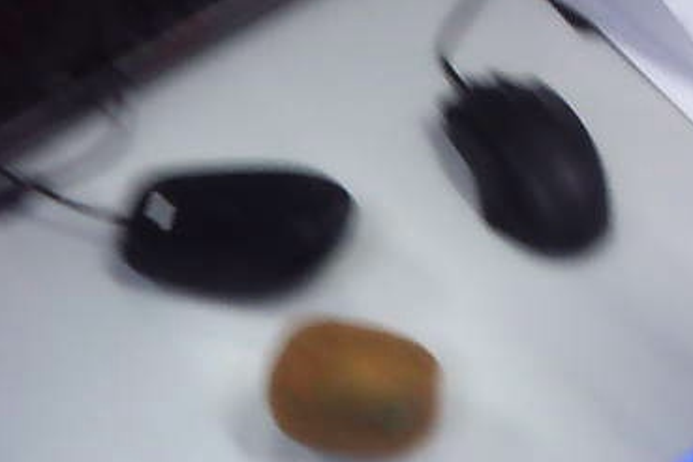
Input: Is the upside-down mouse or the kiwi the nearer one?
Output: The kiwi
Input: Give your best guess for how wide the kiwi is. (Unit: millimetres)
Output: 65 mm
